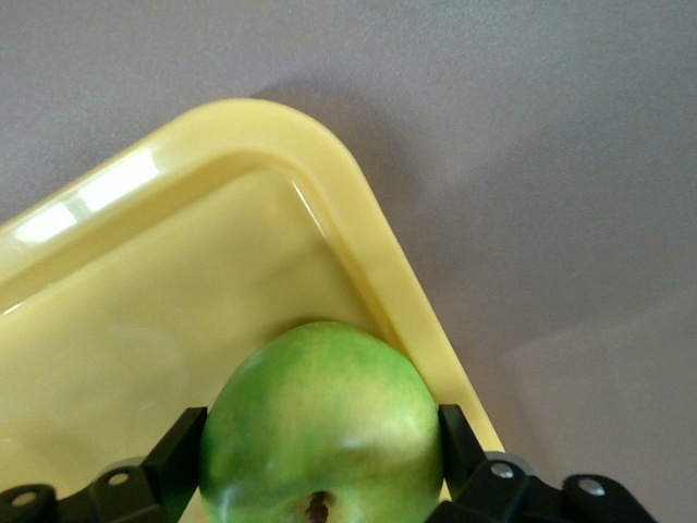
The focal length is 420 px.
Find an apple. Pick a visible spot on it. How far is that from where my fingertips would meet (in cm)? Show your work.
Where the fingertips would meet: at (323, 416), depth: about 16.4 cm
Apple: at (321, 418), depth: about 11.8 cm
Ahead = object depth - fingertip depth = 11.8 - 16.4 = -4.6 cm
Right of the fingertips: about 0.3 cm
Down from the fingertips: about -1.6 cm
Total distance = sqrt(ahead^2 + right^2 + down^2) = sqrt((-4.6)^2 + 0.3^2 + (-1.6)^2) = 4.9 cm
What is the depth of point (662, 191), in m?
0.157
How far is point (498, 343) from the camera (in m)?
0.181
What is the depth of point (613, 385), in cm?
19.2
